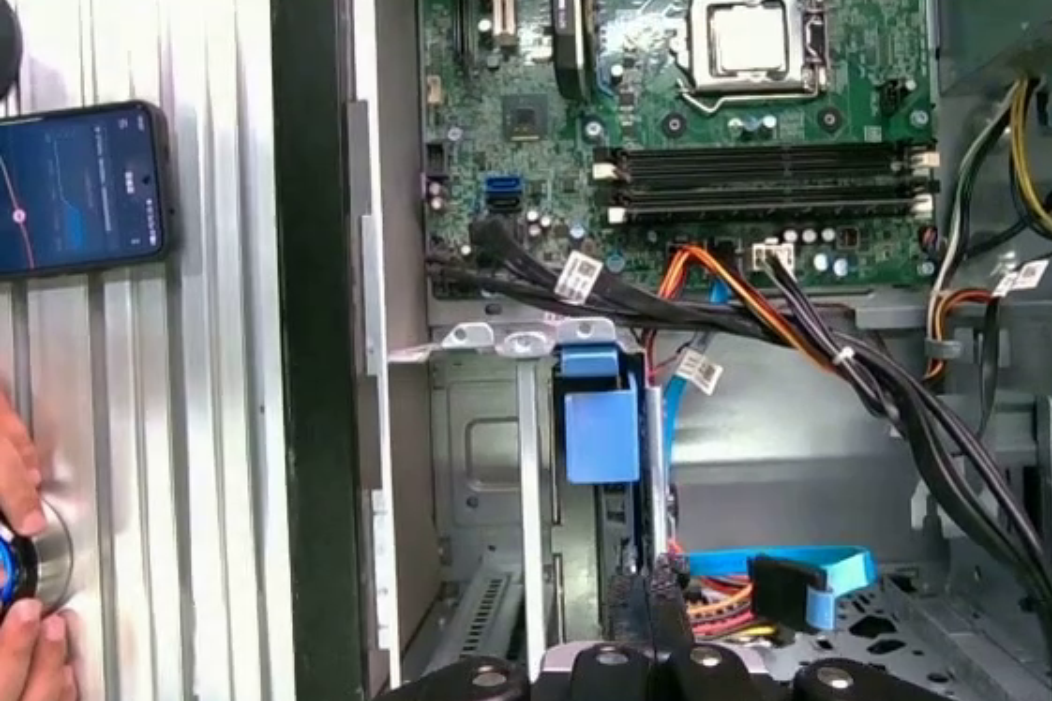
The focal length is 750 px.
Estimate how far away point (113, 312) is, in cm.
37.5
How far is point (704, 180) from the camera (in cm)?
34.9
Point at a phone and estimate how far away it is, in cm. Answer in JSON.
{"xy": [77, 188], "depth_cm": 36.2}
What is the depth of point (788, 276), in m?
0.315
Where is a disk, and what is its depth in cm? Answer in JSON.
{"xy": [601, 433], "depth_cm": 21.6}
